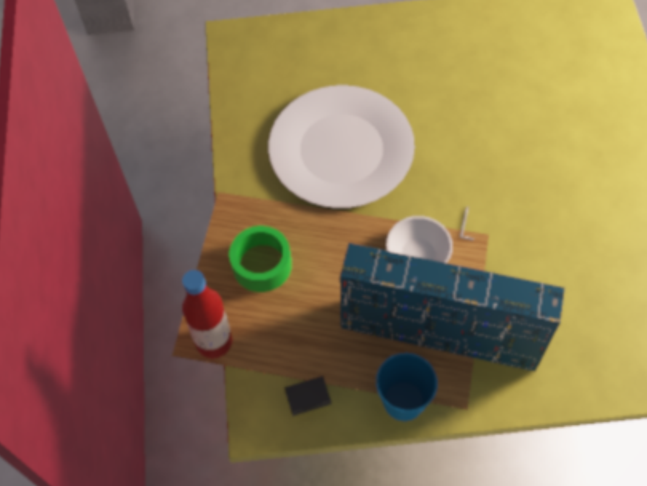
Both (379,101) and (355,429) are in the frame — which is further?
(379,101)

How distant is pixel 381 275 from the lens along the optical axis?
1339 millimetres

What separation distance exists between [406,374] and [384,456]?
0.814 metres

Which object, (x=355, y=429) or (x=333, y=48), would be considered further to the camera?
(x=333, y=48)

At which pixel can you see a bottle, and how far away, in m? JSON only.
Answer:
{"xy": [205, 317], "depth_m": 1.364}

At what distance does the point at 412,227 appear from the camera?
1577 mm

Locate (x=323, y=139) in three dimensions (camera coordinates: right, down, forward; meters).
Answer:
(0.000, -0.184, 1.677)

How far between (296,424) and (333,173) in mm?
449

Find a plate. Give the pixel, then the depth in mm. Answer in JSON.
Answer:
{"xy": [341, 146], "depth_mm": 1670}

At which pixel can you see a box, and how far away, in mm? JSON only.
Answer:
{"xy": [307, 395], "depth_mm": 1443}

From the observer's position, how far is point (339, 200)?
1606 mm

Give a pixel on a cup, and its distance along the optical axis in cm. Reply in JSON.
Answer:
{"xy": [406, 386], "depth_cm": 146.5}

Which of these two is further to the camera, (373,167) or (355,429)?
(373,167)

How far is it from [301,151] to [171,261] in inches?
34.87

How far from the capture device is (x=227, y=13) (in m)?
2.831

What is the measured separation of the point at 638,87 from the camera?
5.642ft

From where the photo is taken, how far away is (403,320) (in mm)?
1424

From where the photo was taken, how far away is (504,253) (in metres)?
1.572

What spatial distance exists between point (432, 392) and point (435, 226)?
30.4 centimetres

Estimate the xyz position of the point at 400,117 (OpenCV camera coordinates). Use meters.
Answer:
(0.137, -0.225, 1.680)

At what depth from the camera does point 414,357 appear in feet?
4.591
